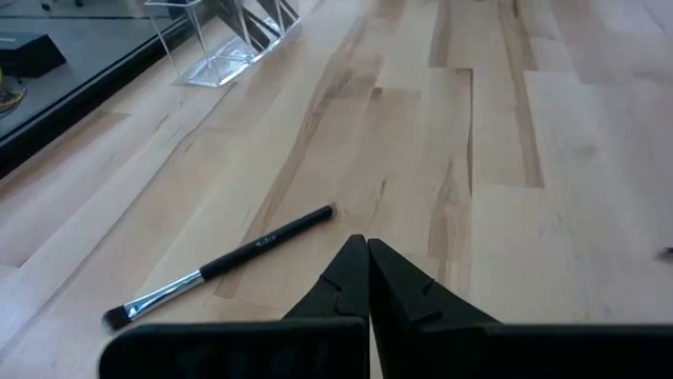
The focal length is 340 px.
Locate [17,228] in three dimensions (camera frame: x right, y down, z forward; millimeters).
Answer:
(-221, 25, 231)

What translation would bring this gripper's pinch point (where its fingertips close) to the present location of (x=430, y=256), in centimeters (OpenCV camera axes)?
(4.0, 1.6, 7.7)

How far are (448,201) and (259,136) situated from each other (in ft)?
0.521

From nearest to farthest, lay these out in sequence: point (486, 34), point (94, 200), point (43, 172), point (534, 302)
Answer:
point (534, 302)
point (94, 200)
point (43, 172)
point (486, 34)

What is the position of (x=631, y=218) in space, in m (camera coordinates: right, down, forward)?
(0.166, 0.015, 0.191)

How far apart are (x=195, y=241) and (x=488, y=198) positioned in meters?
0.184

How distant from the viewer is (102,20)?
3262 mm

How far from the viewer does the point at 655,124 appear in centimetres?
24.4

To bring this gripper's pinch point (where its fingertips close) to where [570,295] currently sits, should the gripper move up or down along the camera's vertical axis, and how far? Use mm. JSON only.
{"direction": "down", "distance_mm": 31}

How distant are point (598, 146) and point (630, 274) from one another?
0.338 ft

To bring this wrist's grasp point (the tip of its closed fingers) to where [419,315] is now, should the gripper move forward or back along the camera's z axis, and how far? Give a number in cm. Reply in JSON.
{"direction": "back", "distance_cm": 4.8}

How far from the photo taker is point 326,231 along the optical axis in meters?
0.206

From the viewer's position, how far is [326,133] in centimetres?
27.4

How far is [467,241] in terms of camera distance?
0.627 ft

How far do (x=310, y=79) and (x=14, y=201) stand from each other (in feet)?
0.853

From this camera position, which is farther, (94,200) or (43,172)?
(43,172)

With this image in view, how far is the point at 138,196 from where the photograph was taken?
0.243 meters

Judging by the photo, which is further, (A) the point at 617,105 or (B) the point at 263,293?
(A) the point at 617,105

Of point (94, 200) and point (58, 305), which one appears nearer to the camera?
point (58, 305)

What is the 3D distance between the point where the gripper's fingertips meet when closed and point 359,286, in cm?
3.8

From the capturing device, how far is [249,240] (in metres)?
0.206

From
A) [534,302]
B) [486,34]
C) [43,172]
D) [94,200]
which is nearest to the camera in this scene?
[534,302]

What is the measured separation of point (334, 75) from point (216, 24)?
137 mm

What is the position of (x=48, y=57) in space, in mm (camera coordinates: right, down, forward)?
(-2227, -1035, 2582)

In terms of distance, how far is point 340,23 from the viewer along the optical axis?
1.410 feet

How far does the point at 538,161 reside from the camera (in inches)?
9.03

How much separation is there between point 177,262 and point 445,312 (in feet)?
0.593
